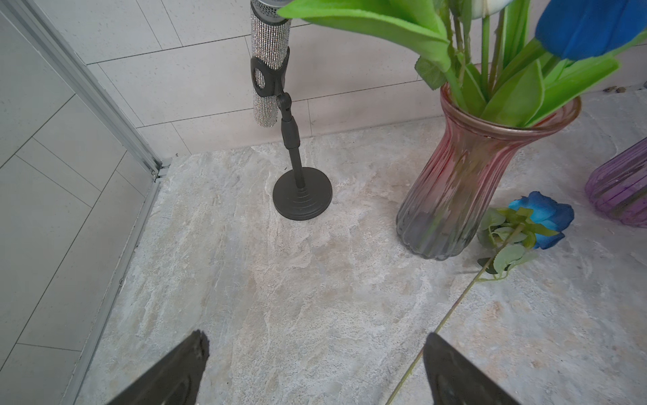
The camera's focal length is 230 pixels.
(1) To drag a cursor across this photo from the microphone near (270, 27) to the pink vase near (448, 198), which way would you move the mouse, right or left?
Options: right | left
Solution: right
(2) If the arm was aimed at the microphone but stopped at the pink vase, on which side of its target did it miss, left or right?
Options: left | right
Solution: right
